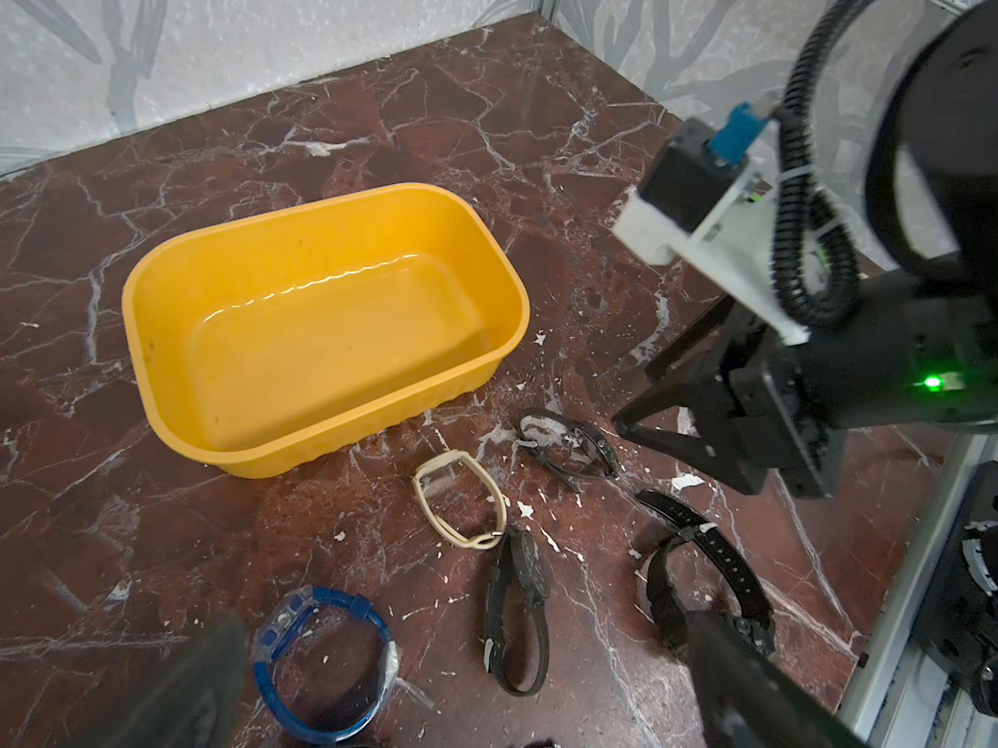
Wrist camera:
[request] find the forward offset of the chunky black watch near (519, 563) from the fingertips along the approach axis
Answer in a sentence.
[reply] Looking down the gripper's axis, the fingertips are behind the chunky black watch near (519, 563) by 12.6 centimetres.
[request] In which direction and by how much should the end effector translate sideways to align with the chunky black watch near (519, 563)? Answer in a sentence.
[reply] The left/right displacement of the chunky black watch near (519, 563) relative to the tool tip is 2.9 centimetres to the right.
